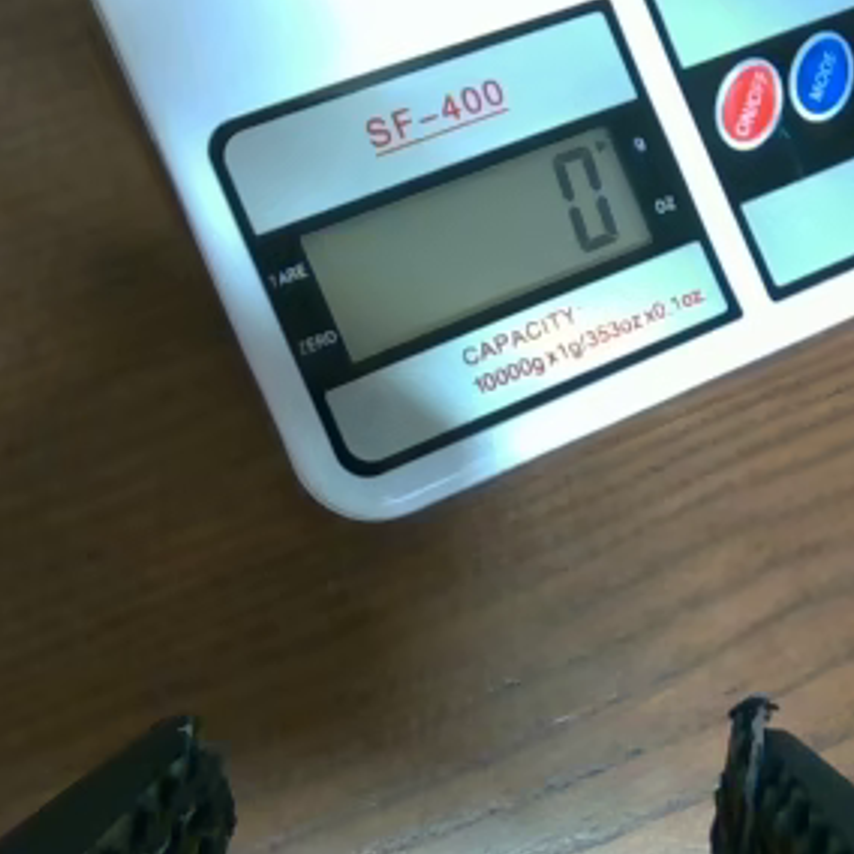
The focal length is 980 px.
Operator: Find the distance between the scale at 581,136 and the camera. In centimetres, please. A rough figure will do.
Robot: 15 centimetres
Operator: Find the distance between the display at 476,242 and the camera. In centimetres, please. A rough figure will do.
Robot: 15 centimetres
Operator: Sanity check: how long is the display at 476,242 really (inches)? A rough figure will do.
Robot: 2 inches
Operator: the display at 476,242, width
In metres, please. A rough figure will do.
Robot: 0.02 metres
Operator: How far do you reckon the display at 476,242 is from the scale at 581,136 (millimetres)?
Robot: 24 millimetres
